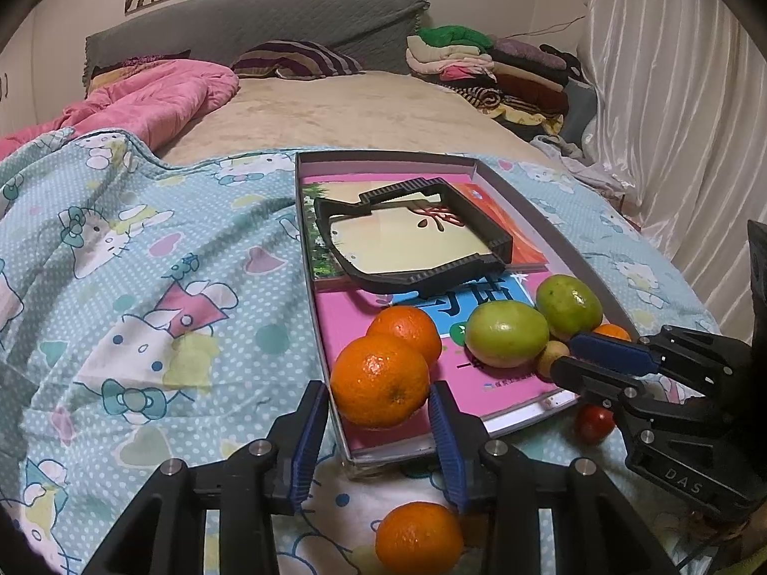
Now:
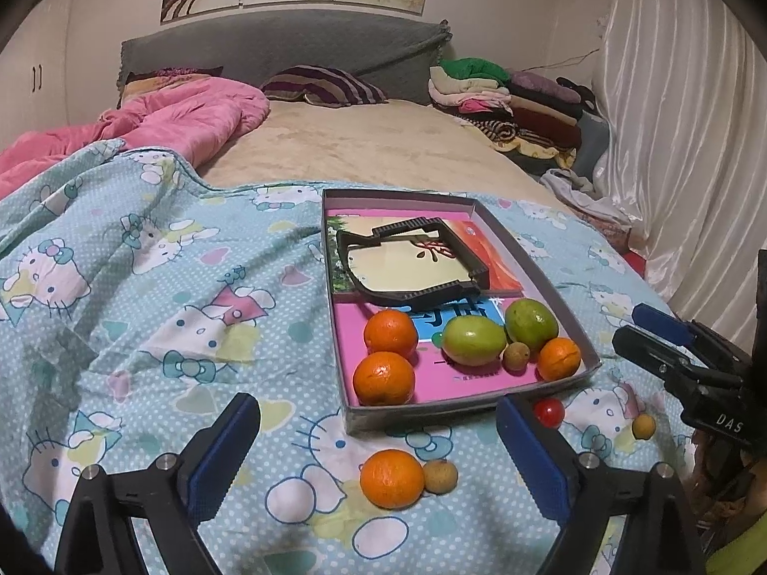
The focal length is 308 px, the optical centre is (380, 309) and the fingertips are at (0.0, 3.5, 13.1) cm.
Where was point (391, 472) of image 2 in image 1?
[417, 531]
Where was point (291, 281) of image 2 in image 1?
[259, 268]
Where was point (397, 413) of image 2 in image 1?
[417, 449]
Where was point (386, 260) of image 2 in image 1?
[381, 232]
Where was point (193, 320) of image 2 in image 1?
[134, 334]
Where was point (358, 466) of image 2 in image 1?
[371, 525]
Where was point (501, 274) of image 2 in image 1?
[521, 245]
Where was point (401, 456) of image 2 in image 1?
[428, 509]
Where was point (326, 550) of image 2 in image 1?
out of view
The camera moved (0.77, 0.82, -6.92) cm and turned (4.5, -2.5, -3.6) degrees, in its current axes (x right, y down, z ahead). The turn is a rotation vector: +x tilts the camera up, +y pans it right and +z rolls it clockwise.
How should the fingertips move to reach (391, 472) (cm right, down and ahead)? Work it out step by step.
Same point in image 1: (417, 531)
Lens distortion: too large to triangulate
Depth by eye ≈ 15.7 cm
Right of the camera ≈ 0.7 cm
Down from the camera ≈ 9.2 cm
Offset = (right, down, depth) - fingertips = (0.7, 9.2, 15.7) - (0.0, 3.5, 13.1) = (0.7, 5.7, 2.6) cm
Between the fingers? no
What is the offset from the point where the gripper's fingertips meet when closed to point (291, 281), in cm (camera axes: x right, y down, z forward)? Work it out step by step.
Same point in image 1: (259, 268)
Lens distortion: too large to triangulate
Depth by eye ≈ 27.8 cm
Right of the camera ≈ -8.2 cm
Down from the camera ≈ -2.6 cm
Offset = (right, down, depth) - fingertips = (-8.2, -2.6, 27.8) - (0.0, 3.5, 13.1) = (-8.2, -6.1, 14.7) cm
Between the fingers? no
